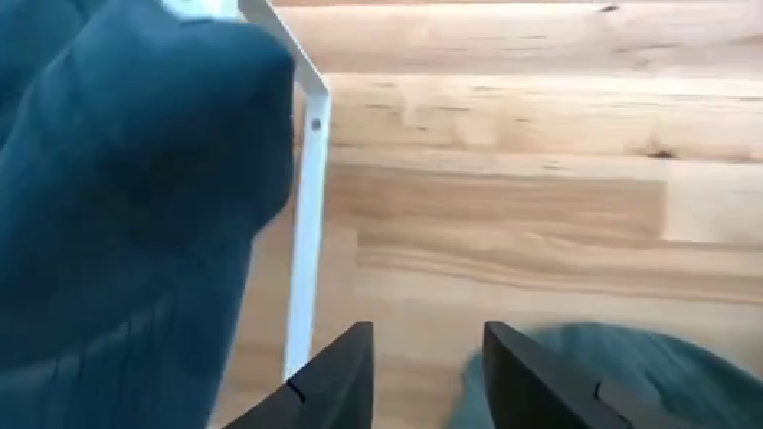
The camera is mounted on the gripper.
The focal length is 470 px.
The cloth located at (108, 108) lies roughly 10 cm from the fingertips.
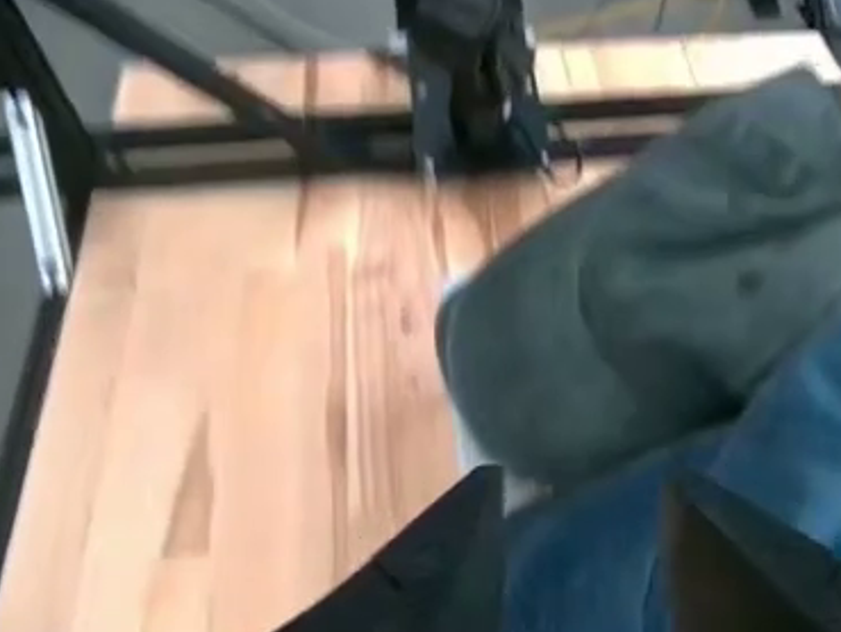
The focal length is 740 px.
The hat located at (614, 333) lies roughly 20 cm from the fingertips.
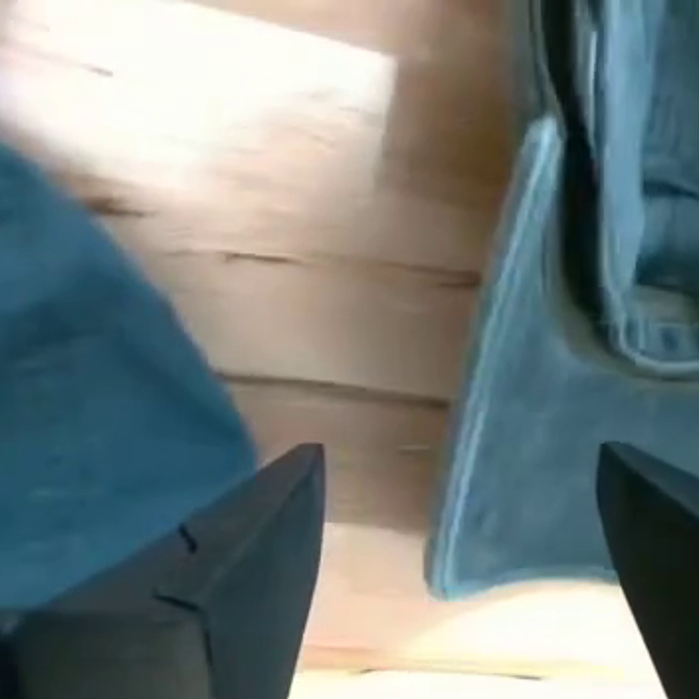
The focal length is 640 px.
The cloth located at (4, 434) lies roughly 11 cm from the fingertips.
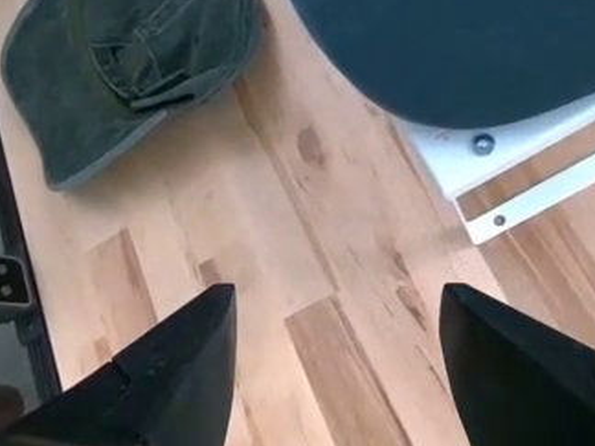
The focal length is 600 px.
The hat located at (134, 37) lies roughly 42 cm from the fingertips.
